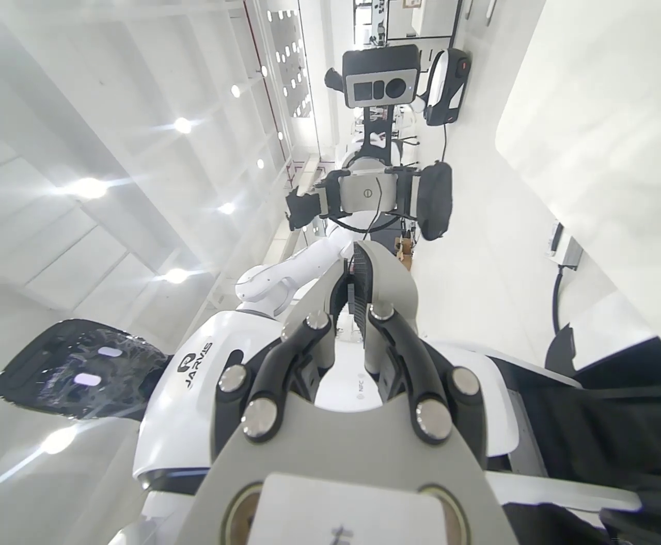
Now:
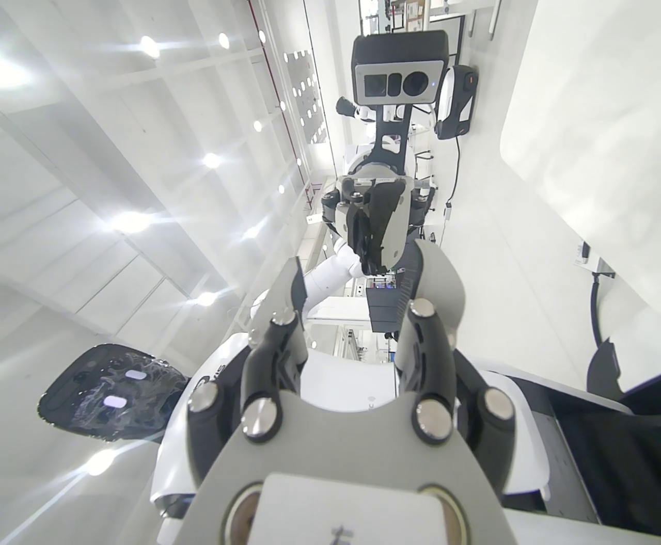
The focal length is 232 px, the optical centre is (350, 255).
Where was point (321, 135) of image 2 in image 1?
[306, 109]
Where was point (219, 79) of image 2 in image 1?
[192, 31]
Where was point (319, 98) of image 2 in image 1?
[304, 67]
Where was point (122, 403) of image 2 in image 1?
[95, 381]
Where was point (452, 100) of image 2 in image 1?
[444, 86]
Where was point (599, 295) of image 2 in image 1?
[561, 285]
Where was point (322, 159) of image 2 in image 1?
[305, 135]
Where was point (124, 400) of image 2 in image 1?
[98, 378]
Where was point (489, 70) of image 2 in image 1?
[483, 58]
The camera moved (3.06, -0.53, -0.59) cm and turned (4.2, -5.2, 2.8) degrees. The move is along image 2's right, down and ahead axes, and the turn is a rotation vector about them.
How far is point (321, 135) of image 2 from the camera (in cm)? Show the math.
Match in image 1: (306, 109)
Lens distortion: small
Without the rotation = (306, 109) rotated by (-4.2, 5.2, -2.8) degrees = (323, 135)
Shift in x = 323 − 321 = 2 px, too small to triangulate
Depth ≈ 711.0 cm
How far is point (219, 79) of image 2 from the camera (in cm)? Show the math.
Match in image 1: (192, 31)
Lens distortion: small
Without the rotation = (192, 31) rotated by (-4.2, 5.2, -2.8) degrees = (220, 79)
Shift in x = 220 − 219 = 1 px, too small to triangulate
Depth ≈ 483.9 cm
